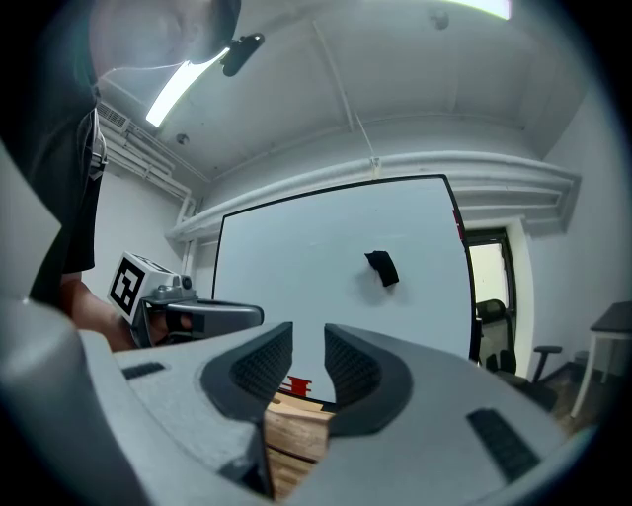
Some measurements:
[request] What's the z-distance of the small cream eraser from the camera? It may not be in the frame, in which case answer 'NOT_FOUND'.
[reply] NOT_FOUND
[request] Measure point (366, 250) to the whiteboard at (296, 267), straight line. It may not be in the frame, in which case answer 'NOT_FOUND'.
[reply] 29.2cm
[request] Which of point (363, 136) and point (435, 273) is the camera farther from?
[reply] Point (363, 136)
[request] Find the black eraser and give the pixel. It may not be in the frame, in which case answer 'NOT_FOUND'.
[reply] (381, 267)
